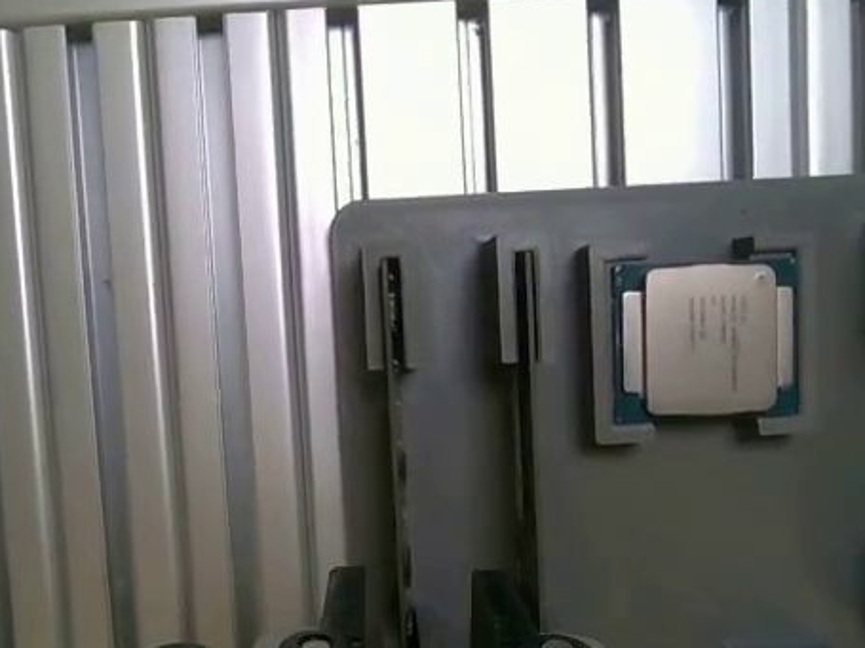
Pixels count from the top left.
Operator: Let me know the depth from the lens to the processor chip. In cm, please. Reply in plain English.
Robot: 21.2cm from the camera.
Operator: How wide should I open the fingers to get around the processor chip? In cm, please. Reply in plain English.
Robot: Looks like 3.8cm.
